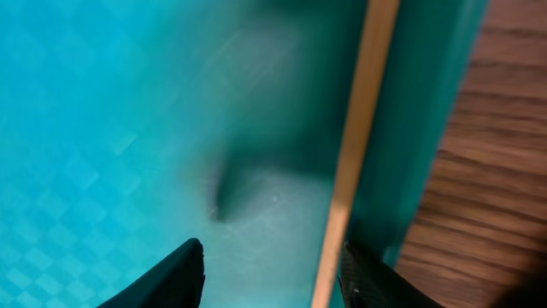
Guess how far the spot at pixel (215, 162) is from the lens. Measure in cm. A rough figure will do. around 10 centimetres
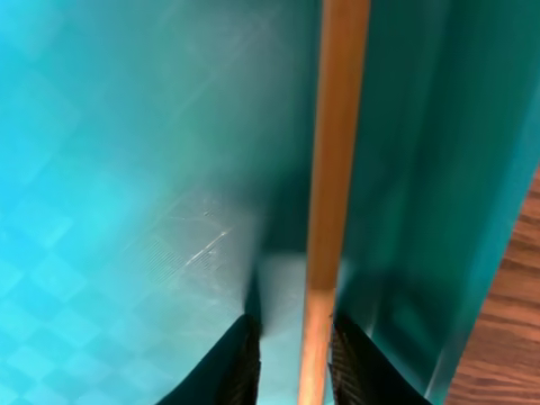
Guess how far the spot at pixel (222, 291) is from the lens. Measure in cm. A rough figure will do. around 10 centimetres
